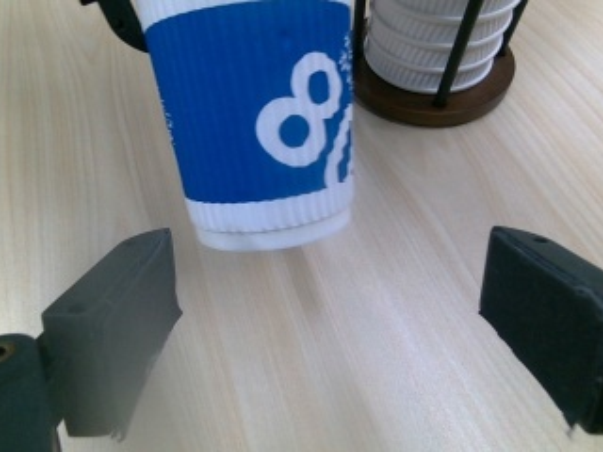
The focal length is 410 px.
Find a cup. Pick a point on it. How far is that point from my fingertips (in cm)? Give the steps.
Where the fingertips would meet: pixel (325, 256), depth: about 11.2 cm
Cup: pixel (251, 57), depth: about 10.5 cm
Ahead = object depth - fingertip depth = 10.5 - 11.2 = -0.7 cm
Right of the fingertips: about -1.9 cm
Down from the fingertips: about -5.2 cm
Total distance = sqrt(ahead^2 + right^2 + down^2) = sqrt((-0.7)^2 + (-1.9)^2 + (-5.2)^2) = 5.6 cm
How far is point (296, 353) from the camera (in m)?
0.18
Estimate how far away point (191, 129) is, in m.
0.12
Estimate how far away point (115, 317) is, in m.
0.07
